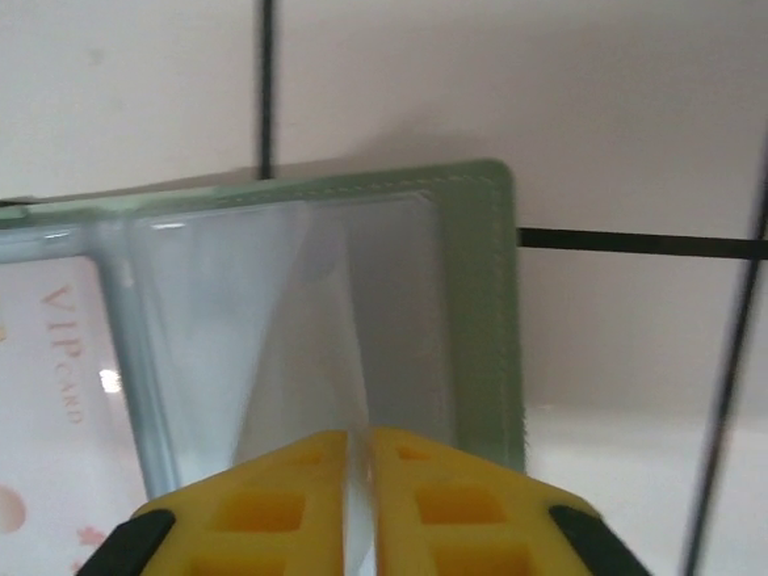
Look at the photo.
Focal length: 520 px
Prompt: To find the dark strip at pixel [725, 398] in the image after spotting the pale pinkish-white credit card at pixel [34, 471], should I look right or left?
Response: right

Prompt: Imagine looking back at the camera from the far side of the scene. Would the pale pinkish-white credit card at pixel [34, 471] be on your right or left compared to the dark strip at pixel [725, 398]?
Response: right

